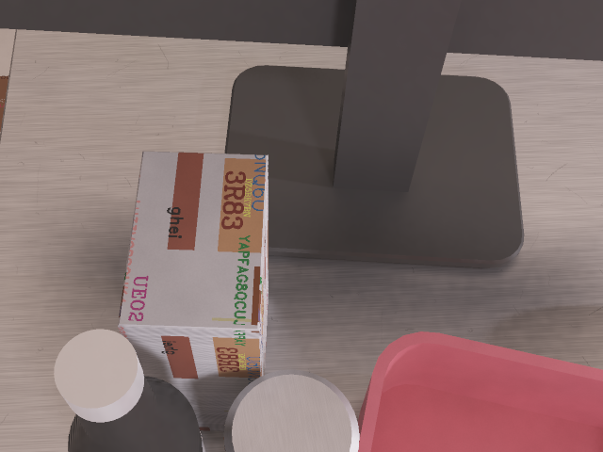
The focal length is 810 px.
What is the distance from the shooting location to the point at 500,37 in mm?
490

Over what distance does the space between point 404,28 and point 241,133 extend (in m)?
0.199

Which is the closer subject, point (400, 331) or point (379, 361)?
point (379, 361)

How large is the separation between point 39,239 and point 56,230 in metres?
0.014

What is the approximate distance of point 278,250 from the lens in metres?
0.569

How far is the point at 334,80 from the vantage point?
2.117ft

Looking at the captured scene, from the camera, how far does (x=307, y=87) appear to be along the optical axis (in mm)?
641

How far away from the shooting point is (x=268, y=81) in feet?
2.108

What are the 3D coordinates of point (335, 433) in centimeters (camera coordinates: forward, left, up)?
(39.1, -1.7, -10.0)

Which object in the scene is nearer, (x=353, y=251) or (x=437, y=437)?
(x=437, y=437)

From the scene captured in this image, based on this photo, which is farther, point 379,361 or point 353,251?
point 353,251

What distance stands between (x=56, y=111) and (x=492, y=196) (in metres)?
0.342

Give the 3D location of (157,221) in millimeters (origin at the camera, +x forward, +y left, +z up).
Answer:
(394, 70, 2)

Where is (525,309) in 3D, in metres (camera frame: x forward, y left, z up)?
(0.562, -0.154, -0.057)

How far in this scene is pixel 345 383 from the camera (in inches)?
20.89

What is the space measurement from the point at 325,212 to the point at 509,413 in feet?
0.606

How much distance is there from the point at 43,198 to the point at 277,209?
0.173 meters

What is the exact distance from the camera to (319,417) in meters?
0.395

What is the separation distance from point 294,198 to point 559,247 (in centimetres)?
19.4

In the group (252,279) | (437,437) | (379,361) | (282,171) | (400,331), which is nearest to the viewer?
(252,279)

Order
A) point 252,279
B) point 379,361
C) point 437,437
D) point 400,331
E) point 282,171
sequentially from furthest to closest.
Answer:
point 282,171 > point 400,331 > point 437,437 > point 379,361 > point 252,279

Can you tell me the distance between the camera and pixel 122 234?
0.581 m

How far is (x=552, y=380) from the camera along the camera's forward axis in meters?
0.474
